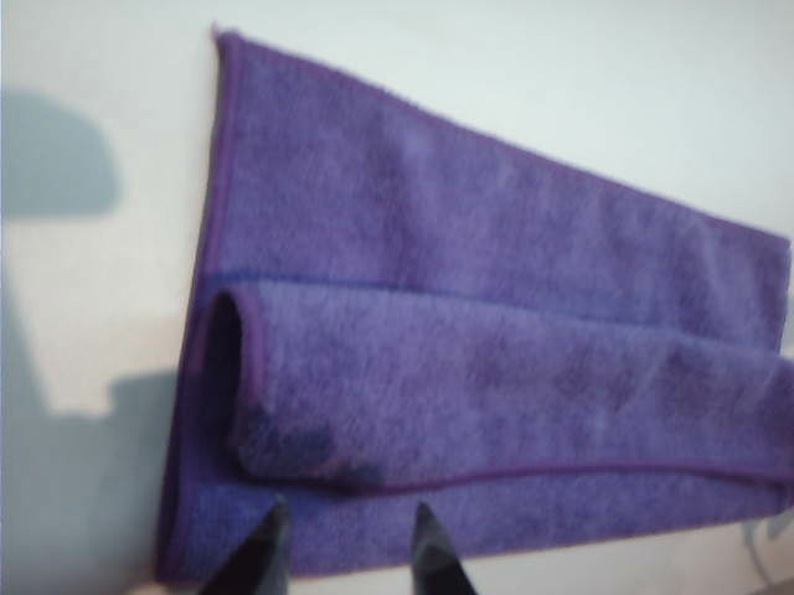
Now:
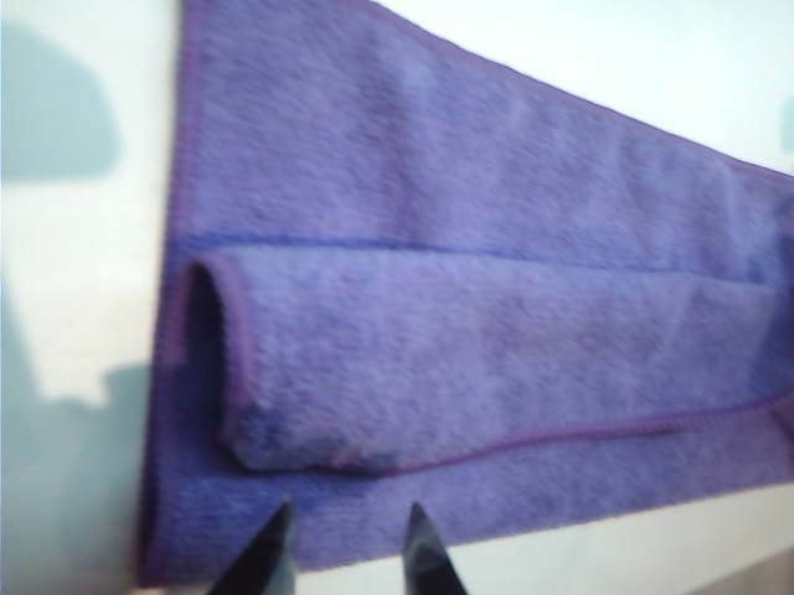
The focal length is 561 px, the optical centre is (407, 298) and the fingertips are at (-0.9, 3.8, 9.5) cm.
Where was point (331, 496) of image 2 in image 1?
[331, 508]
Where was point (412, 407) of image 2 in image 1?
[399, 426]
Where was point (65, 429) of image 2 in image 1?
[94, 436]
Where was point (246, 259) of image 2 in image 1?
[262, 288]
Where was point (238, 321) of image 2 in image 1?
[252, 335]
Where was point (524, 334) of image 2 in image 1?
[505, 373]
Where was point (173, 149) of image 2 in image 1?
[205, 206]
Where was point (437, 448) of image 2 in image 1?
[420, 468]
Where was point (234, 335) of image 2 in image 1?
[248, 346]
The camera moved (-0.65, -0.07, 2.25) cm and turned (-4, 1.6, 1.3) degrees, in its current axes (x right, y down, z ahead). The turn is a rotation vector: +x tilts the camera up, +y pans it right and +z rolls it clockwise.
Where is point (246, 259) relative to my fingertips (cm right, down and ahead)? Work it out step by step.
Match in image 1: (262, 288)
Lens distortion: small
Corrected for the turn = (262, 288) rotated by (4, -1.6, -1.3) degrees = (244, 252)
Parallax in y = 252 - 259 = -7 px, too small to triangulate
Estimated depth ~ 12.6 cm
Right of the camera = (x - centre x) * depth / focal length = (246 - 407) * 12.6 / 561 = -3.6 cm
Down from the camera = (y - centre y) * depth / focal length = (259 - 298) * 12.6 / 561 = -0.9 cm
From the fingertips = (right, down, depth) - fingertips = (-3.6, -0.9, 12.6) - (-0.9, 3.8, 9.5) = (-2.7, -4.7, 3.1) cm
Between the fingers? no
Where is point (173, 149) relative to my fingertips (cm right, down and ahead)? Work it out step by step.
Match in image 1: (205, 206)
Lens distortion: small
Corrected for the turn = (205, 206) rotated by (4, -1.6, -1.3) degrees = (182, 169)
Parallax in y = 169 - 149 = 20 px
Pixels from centre = 169 - 298 = -129 px
Depth = (focal length * move down - pixels from centre * move ahead) / parallax = (561 * (-0.07) - (-129) * 2.25) / 20 = (-39.27 - (-290.25)) / 20 = 250.98 / 20 = 12.5 cm
Right of the camera = (x - centre x) * depth / focal length = (173 - 407) * 12.5 / 561 = -5.2 cm
Down from the camera = (y - centre y) * depth / focal length = (149 - 298) * 12.5 / 561 = -3.3 cm
From the fingertips = (right, down, depth) - fingertips = (-5.2, -3.3, 12.5) - (-0.9, 3.8, 9.5) = (-4.3, -7.1, 3.0) cm
Between the fingers? no
